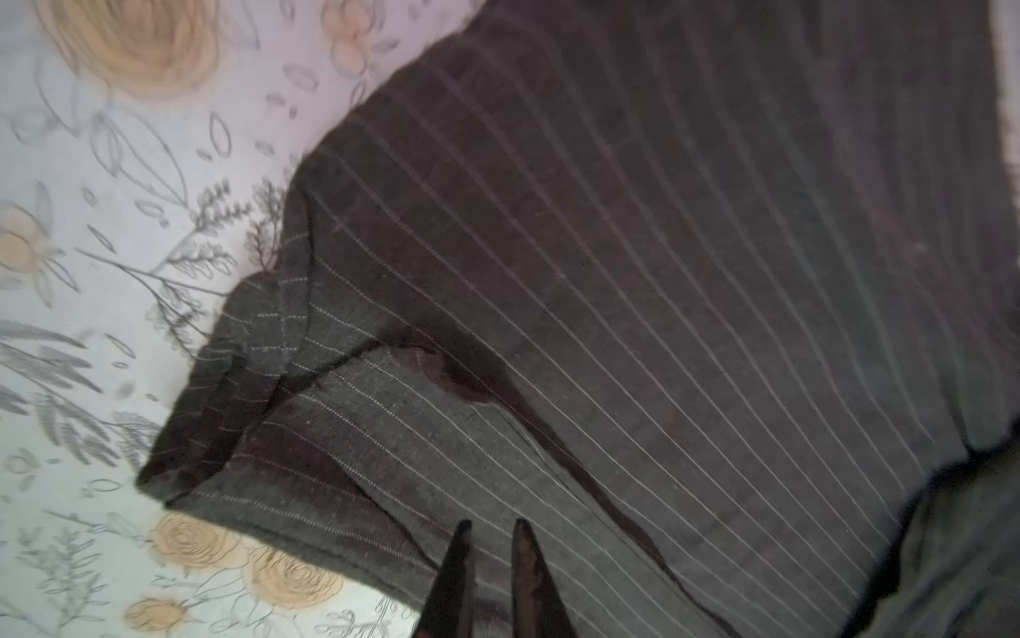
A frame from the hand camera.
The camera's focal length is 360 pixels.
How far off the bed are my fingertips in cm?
~5.3 cm

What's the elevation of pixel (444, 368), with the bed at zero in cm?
~0.0 cm

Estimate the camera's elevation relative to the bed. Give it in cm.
~12.4 cm

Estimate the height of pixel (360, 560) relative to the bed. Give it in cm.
~1.7 cm

